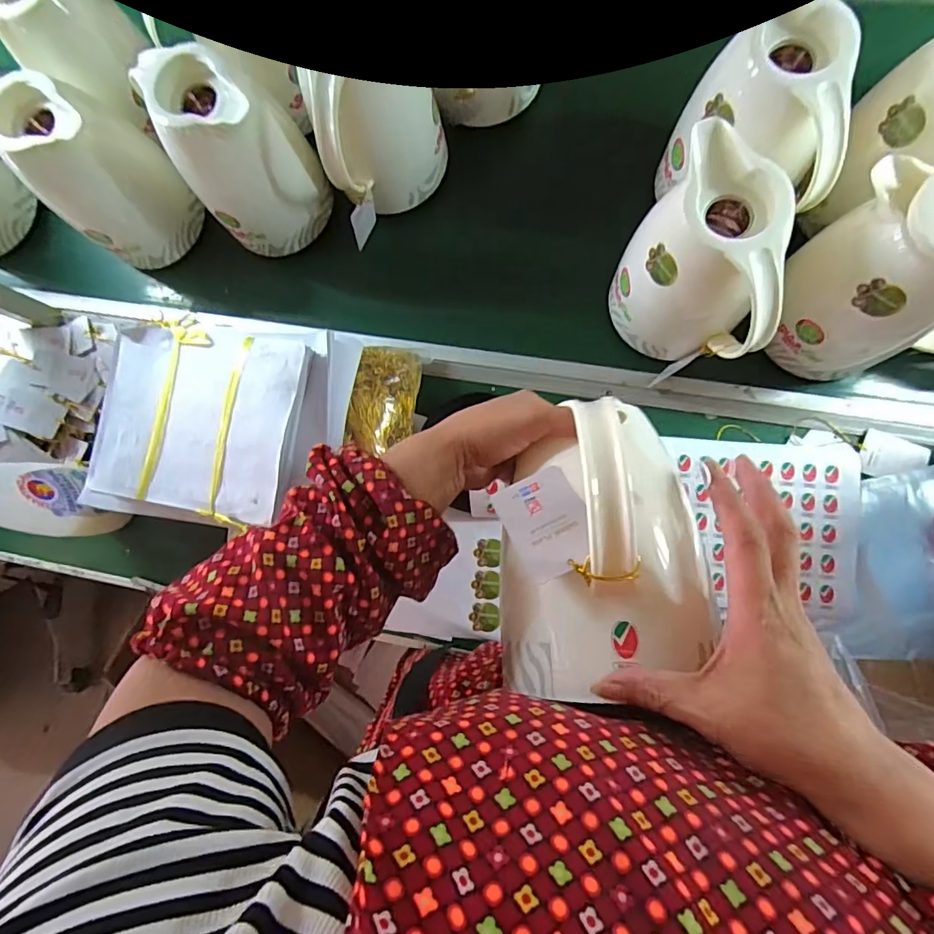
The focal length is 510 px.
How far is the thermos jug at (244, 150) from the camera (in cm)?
55.3
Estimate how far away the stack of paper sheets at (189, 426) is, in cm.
52.0
